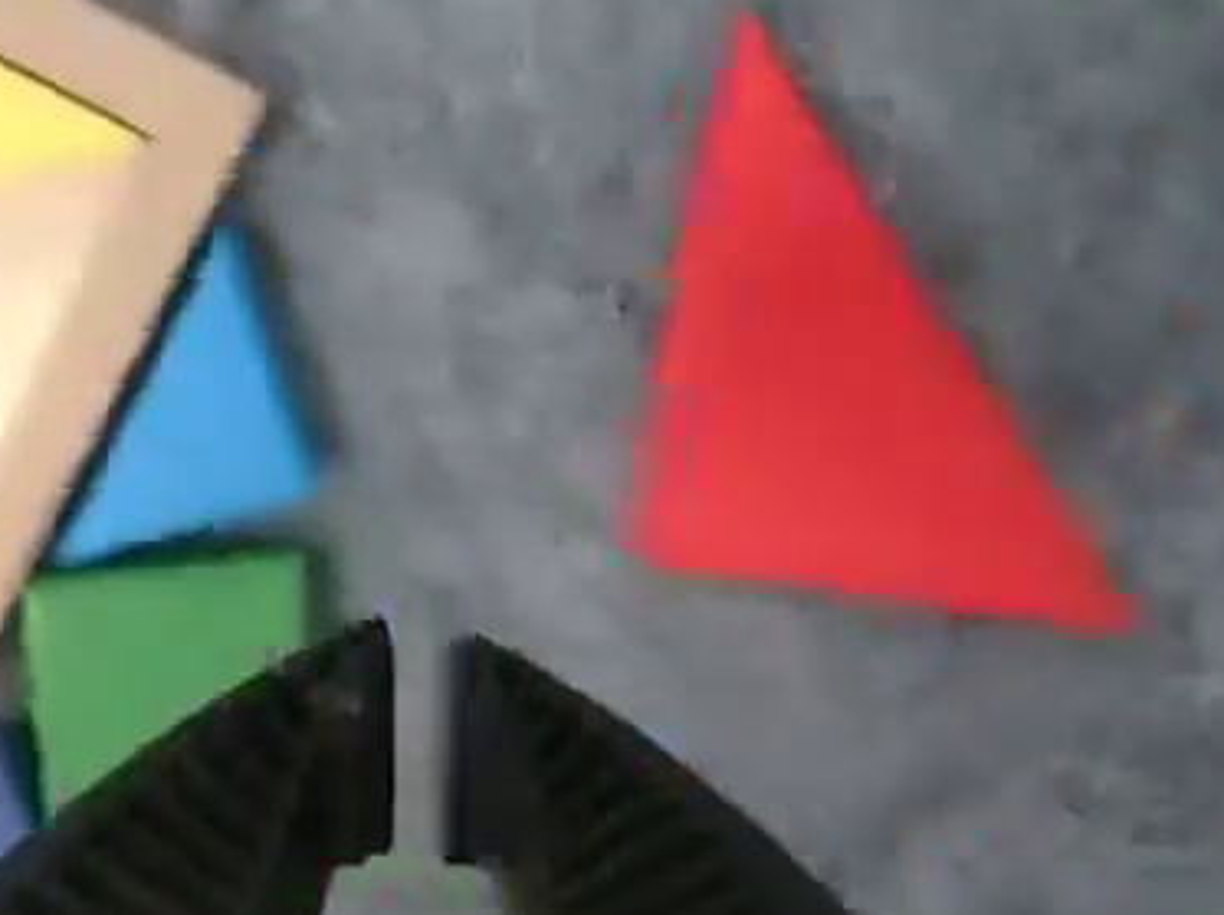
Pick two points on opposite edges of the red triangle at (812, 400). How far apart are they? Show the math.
True size ≈ 4.5 cm
Edge pixels: (636, 512), (940, 319)
Apparent size = √((940 - 636)² + (512 - 319)²) = 360 px
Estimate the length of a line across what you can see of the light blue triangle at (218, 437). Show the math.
True size ≈ 2.4 cm
Edge pixels: (135, 394), (312, 487)
Apparent size = √((312 - 135)² + (487 - 394)²) = 200 px
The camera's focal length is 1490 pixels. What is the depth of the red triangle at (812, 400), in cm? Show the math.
Distance from the camera = focal length · true size / apparent size = 1490 · 4.5 / 360 = 18.6 cm
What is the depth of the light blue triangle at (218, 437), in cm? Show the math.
Distance from the camera = focal length · true size / apparent size = 1490 · 2.4 / 200 = 17.9 cm
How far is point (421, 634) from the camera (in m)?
0.20
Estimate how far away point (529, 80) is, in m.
0.18
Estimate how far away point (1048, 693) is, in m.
0.20
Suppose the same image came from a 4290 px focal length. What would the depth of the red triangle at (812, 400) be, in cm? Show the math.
Distance from the camera = focal length · true size / apparent size = 4290 · 4.5 / 360 = 53.6 cm
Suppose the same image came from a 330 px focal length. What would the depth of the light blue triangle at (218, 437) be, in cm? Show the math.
Distance from the camera = focal length · true size / apparent size = 330 · 2.4 / 200 = 4.0 cm
